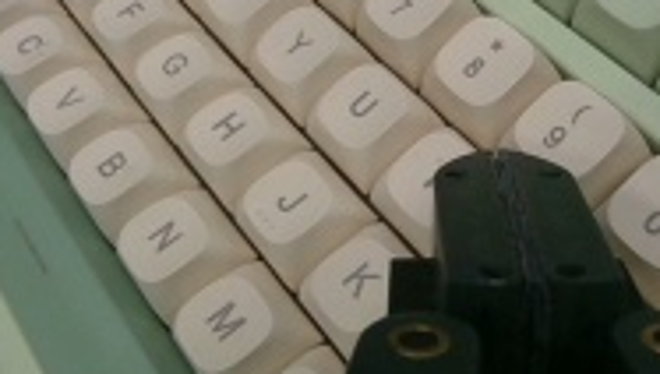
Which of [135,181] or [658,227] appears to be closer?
[658,227]

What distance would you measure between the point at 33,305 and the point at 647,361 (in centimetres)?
9.8

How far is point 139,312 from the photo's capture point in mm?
124

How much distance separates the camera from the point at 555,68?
11.5 cm

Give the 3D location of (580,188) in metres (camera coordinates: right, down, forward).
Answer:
(0.034, 0.000, 0.101)

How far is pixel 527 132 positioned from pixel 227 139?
50 millimetres

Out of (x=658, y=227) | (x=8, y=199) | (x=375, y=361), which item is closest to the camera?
(x=375, y=361)

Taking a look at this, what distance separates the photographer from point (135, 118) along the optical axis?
0.142 metres

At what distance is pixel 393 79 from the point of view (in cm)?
12.5

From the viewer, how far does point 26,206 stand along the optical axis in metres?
0.137

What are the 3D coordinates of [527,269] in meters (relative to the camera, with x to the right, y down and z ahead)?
(0.019, 0.008, 0.072)

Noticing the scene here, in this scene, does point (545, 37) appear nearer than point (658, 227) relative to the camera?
No

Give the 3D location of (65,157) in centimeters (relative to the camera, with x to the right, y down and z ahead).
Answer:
(-4.5, -0.5, 13.9)

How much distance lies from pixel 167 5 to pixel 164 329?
0.063 metres

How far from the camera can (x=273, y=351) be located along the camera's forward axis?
0.111 meters

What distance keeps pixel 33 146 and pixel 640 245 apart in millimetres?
108

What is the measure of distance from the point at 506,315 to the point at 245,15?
0.289ft

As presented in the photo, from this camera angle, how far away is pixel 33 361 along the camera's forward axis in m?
0.127

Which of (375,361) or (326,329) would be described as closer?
(375,361)

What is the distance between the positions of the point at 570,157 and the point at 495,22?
0.087 ft

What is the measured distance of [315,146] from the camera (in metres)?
0.132

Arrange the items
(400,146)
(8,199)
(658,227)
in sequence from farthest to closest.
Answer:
(8,199) → (400,146) → (658,227)

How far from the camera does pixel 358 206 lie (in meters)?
0.120
